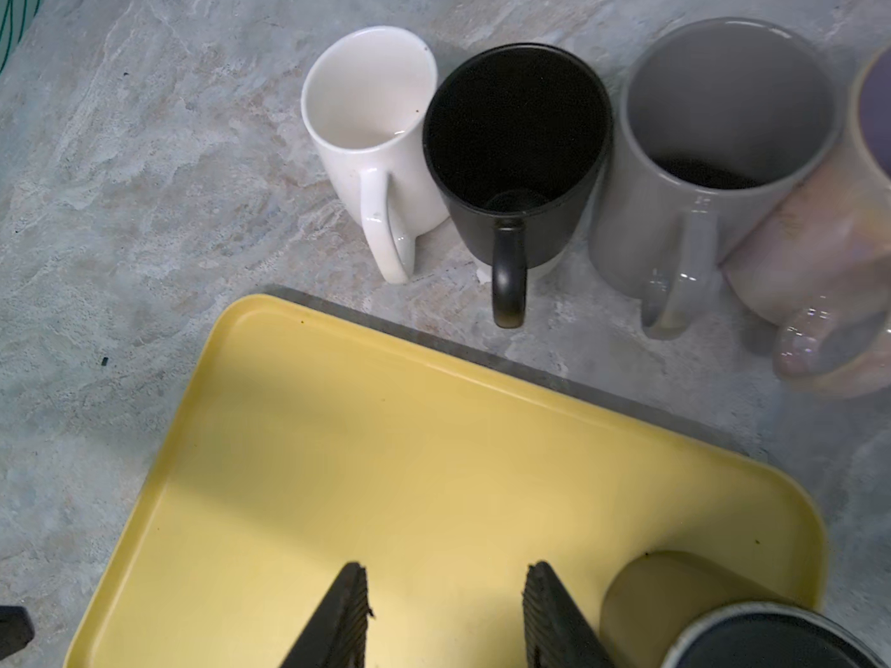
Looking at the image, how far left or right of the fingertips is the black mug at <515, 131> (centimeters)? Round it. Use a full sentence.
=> Lining my fingers up with the black mug at <515, 131> takes a sideways move of 5 centimeters right.
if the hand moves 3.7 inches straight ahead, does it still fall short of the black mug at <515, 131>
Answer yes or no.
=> Yes
